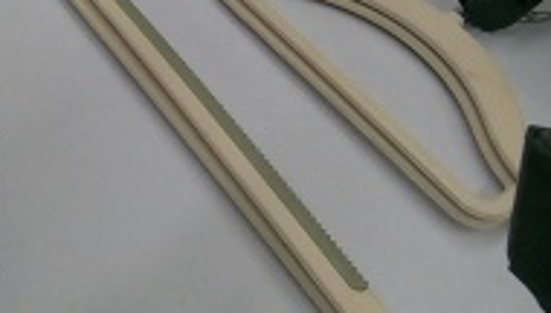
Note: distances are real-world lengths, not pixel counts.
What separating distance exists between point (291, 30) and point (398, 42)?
0.155 ft

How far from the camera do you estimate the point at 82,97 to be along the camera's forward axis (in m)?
0.225

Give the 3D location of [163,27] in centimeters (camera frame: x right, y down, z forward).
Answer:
(-4.7, -5.4, 25.6)

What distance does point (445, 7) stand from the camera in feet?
0.973

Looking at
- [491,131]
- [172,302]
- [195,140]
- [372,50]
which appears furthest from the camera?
[372,50]

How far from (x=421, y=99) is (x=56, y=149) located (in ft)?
0.461

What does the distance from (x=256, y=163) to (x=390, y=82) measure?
0.072m

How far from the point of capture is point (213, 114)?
0.230m

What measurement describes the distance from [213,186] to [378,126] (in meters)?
0.066

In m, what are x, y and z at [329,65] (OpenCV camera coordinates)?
(0.020, -0.036, 0.251)

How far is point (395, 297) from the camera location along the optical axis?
19.8 centimetres

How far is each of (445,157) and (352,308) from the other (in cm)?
7.6

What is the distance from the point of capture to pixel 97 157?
0.209m

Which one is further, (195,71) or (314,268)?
(195,71)

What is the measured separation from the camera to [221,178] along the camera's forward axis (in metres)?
0.211

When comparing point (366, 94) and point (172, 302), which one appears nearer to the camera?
point (172, 302)

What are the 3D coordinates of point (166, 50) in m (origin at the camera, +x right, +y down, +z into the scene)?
(-0.044, -0.042, 0.246)

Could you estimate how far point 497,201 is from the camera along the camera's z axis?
22.1 cm

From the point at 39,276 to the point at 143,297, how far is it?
0.031m

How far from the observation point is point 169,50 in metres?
0.246

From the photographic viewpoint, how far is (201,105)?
227 mm

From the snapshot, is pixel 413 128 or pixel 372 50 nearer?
pixel 413 128

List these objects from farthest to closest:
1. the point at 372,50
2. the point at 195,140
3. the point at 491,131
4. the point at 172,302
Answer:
the point at 372,50 > the point at 491,131 > the point at 195,140 > the point at 172,302
